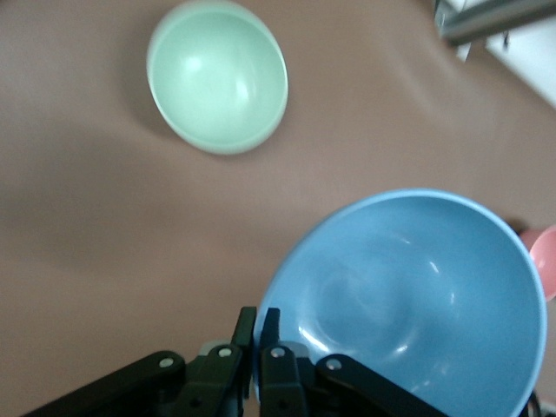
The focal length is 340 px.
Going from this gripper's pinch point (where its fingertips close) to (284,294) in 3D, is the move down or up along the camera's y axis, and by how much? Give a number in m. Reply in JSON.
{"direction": "up", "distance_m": 0.020}

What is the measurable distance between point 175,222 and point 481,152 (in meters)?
0.49

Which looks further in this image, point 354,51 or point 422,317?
point 354,51

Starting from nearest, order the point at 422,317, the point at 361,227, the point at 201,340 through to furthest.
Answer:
the point at 361,227 < the point at 422,317 < the point at 201,340

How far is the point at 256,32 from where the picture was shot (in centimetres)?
33.9

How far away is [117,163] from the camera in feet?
1.15

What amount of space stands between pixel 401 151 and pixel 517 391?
1.234 feet

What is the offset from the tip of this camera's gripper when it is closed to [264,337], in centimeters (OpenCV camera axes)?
(0.4, -1.3, -3.1)

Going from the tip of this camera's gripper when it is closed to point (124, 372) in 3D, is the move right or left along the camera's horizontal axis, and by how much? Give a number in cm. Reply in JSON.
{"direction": "left", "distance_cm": 3.9}

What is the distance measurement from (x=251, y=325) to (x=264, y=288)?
299 millimetres

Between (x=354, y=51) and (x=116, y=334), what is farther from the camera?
(x=354, y=51)

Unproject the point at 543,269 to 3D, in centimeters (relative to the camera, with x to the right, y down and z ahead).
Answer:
(44.9, 9.8, 57.0)

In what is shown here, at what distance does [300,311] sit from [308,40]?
344 mm

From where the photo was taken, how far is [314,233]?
0.14m

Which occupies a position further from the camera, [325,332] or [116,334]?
[116,334]

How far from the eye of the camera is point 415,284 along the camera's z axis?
0.19m

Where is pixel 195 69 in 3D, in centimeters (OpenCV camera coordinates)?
(-9.0, -15.0, 35.0)

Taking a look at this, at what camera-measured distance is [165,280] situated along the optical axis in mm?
388

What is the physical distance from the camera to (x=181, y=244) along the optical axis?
0.39 m

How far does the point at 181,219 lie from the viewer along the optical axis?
384 mm

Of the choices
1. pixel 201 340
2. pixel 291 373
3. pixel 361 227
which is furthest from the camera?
pixel 201 340

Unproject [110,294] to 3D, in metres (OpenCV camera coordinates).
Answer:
(-0.187, 0.090, 0.368)

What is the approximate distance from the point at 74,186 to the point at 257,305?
253mm

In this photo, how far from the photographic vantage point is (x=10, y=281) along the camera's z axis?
1.086 feet

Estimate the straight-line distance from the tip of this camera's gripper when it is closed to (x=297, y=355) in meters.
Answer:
0.04

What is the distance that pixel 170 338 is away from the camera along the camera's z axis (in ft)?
1.32

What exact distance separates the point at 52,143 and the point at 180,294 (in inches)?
8.14
